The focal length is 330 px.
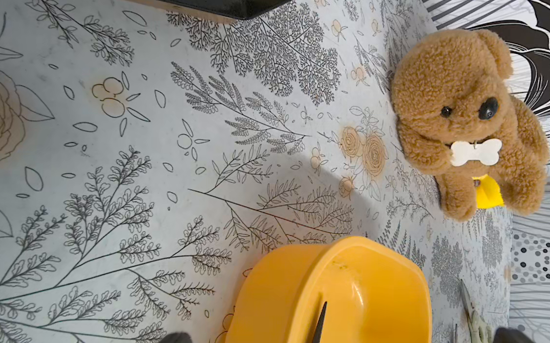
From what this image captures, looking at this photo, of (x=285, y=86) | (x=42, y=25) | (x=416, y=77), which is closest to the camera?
(x=42, y=25)

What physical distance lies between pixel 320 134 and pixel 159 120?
12.9 centimetres

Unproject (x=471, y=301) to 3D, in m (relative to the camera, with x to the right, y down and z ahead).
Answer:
(0.323, 0.201, 0.498)

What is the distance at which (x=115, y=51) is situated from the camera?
175 mm

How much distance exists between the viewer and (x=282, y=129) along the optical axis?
0.801ft

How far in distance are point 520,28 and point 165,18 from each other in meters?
0.49

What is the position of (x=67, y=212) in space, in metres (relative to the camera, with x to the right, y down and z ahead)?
(-0.087, 0.016, 0.163)

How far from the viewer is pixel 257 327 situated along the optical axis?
18.0 cm

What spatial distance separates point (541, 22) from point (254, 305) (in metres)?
0.52

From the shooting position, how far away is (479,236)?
542 millimetres

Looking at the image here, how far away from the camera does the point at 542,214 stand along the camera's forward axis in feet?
2.40

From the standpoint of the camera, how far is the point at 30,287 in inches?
6.11

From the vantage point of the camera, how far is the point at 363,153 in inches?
12.29

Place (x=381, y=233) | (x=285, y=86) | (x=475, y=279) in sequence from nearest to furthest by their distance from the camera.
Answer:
1. (x=285, y=86)
2. (x=381, y=233)
3. (x=475, y=279)

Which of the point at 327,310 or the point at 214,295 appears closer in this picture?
the point at 214,295

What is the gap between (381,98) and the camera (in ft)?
1.10

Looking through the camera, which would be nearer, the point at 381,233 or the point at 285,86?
the point at 285,86

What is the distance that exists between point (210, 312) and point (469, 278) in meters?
0.47

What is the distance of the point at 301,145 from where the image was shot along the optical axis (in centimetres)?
25.6

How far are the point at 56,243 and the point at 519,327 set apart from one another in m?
0.92

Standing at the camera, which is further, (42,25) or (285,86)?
(285,86)

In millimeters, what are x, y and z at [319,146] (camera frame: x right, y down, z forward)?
(38, -20, 270)

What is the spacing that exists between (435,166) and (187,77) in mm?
271
